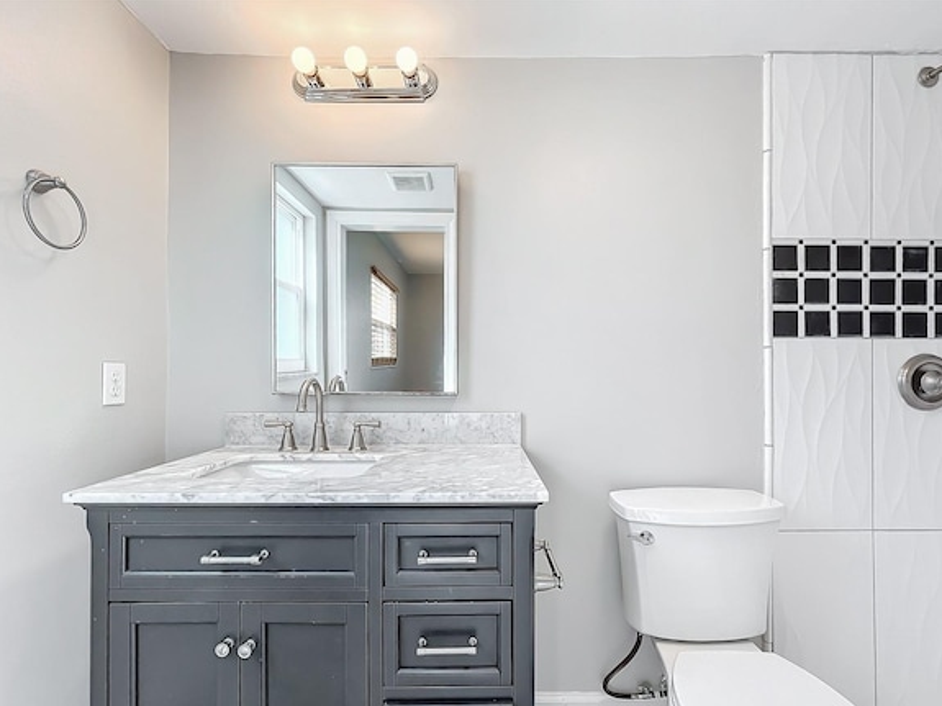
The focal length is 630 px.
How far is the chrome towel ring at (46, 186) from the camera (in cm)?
136.1
